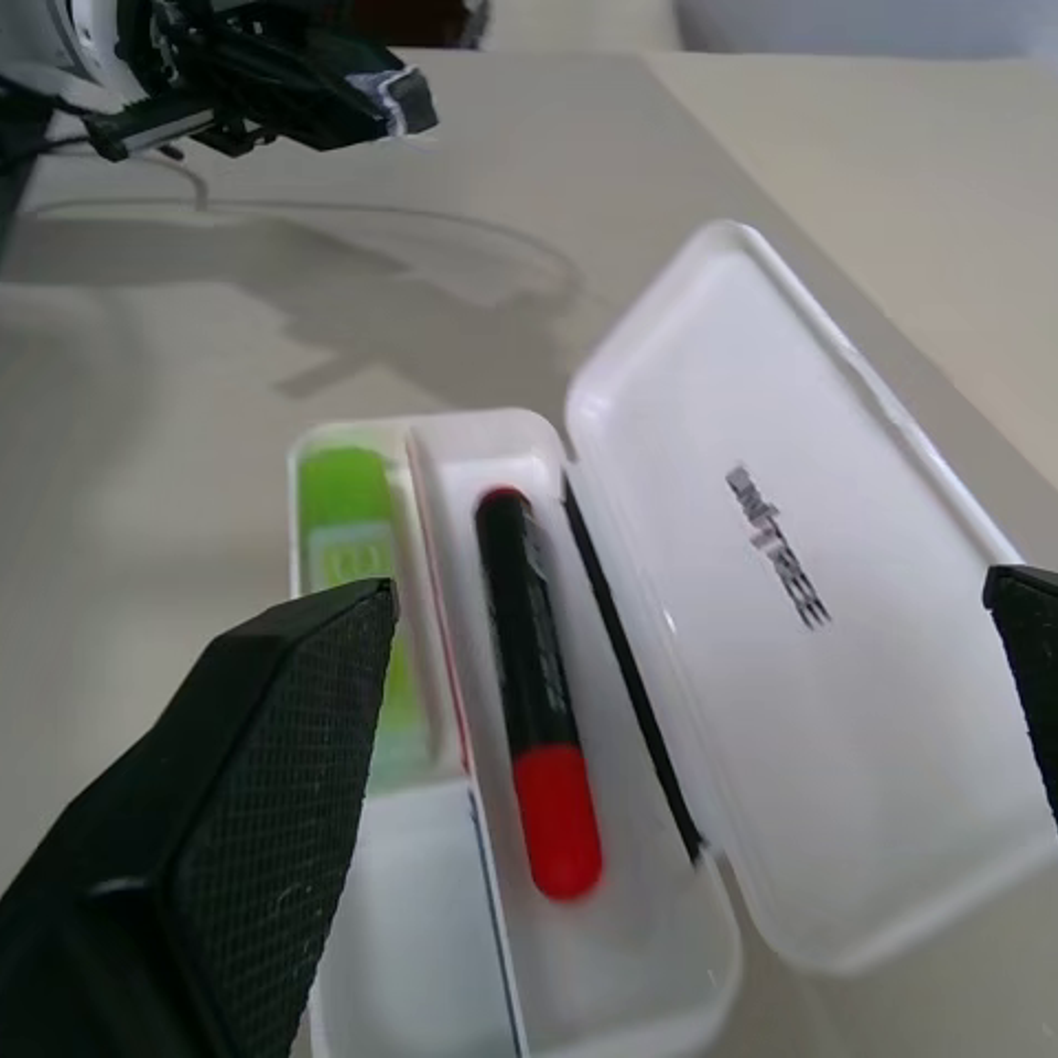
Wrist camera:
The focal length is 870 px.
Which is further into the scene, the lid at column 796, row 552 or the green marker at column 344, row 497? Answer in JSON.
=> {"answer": "green marker"}
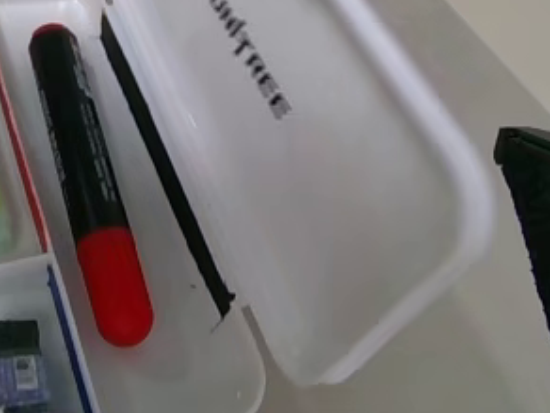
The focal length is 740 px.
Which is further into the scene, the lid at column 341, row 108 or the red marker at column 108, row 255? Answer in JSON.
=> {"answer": "red marker"}
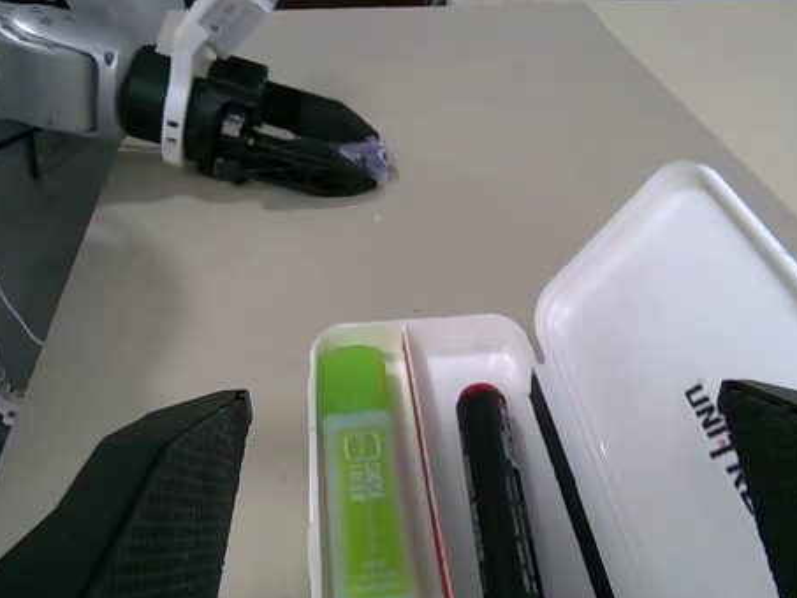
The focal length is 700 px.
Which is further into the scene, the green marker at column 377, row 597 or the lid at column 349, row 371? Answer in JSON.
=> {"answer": "lid"}
